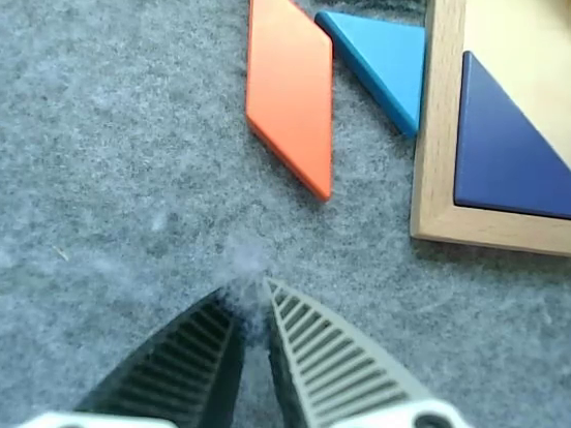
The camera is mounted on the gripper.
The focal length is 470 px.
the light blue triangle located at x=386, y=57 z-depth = 13.9 centimetres
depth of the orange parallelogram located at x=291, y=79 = 13.6 centimetres
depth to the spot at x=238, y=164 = 14.1 centimetres
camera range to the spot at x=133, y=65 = 14.5 centimetres
